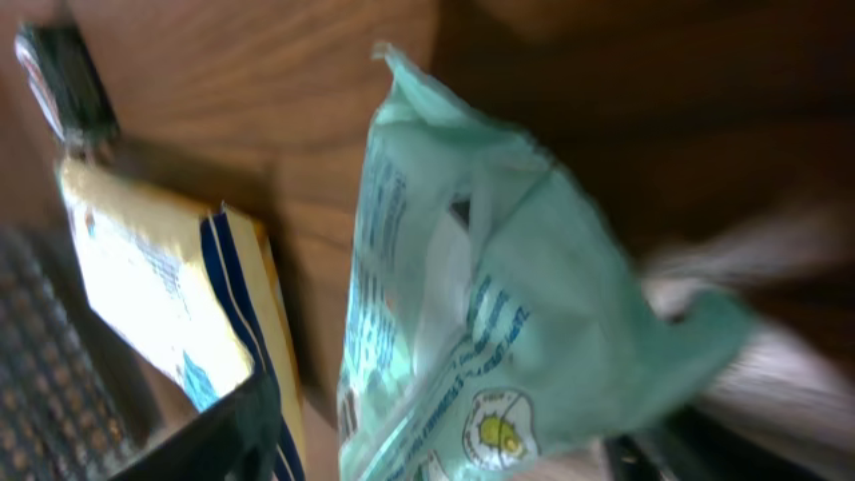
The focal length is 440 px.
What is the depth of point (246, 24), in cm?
13.4
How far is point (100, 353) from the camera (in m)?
0.557
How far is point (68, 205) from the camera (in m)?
0.243
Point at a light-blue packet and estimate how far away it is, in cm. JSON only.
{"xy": [515, 360], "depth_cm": 6.6}
